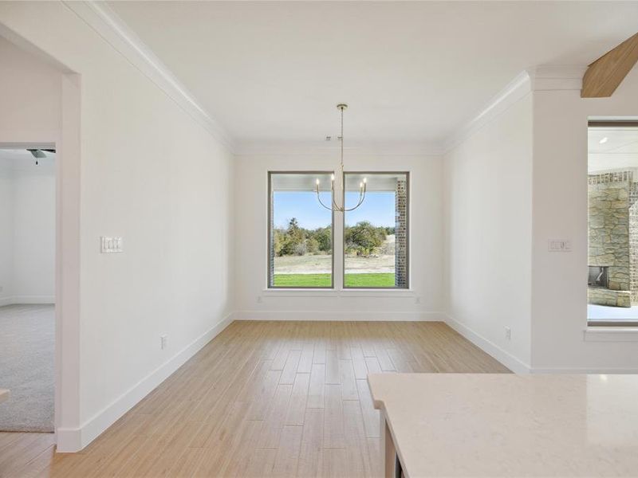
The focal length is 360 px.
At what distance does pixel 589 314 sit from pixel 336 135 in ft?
12.5

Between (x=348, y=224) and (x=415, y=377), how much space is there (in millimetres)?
4986

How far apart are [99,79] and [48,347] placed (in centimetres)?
360

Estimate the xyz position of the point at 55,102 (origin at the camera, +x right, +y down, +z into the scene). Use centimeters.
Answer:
(-175, -91, 245)

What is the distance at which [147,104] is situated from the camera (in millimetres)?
3160

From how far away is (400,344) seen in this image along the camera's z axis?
4520 millimetres

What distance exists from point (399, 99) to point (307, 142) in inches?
80.9

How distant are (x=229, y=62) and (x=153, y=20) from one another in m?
0.70

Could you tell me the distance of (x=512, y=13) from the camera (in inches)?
95.1

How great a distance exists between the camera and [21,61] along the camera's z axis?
2.49 metres

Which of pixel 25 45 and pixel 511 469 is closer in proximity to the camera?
pixel 511 469

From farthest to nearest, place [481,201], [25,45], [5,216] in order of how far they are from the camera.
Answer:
[5,216] > [481,201] > [25,45]

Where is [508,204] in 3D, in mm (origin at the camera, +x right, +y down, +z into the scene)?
(2020, -369, 3724)

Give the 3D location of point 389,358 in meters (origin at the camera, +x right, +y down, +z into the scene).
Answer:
(0.80, 1.35, 3.99)

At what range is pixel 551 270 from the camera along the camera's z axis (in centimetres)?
324

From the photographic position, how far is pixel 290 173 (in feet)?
19.8

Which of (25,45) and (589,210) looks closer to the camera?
(25,45)

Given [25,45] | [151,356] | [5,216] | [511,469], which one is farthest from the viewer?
[5,216]

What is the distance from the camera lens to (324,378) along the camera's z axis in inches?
136

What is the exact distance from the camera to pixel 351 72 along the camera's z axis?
10.7 feet

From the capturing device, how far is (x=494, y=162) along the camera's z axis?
13.3 feet

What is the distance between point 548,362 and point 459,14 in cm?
306

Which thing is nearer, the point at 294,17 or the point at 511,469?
the point at 511,469
